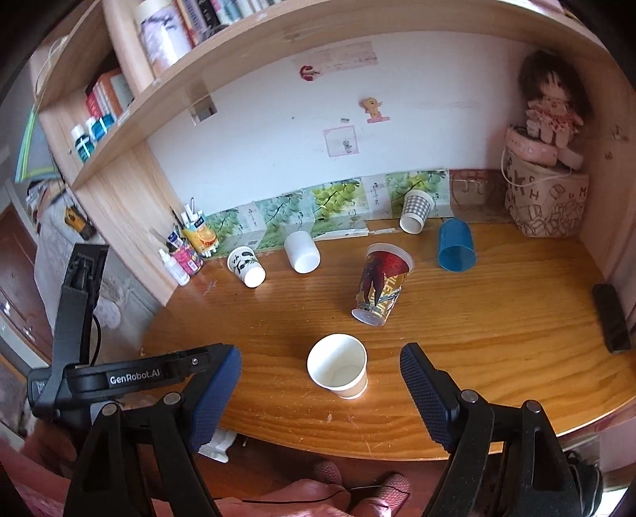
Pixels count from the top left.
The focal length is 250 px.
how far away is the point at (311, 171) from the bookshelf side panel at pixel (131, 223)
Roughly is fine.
Around 52 cm, point to point.
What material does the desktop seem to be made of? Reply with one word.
Wood
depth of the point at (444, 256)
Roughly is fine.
I'd estimate 42 cm.
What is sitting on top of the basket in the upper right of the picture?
It is a dark-haired doll in a pink outfit.
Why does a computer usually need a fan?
A fan moves hot air away from the parts so they don't overheat.
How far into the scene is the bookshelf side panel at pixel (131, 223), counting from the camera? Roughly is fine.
Close to 52 cm.
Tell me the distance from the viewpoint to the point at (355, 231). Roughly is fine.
It's 57 cm away.
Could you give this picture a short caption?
Gripper above scattered cups
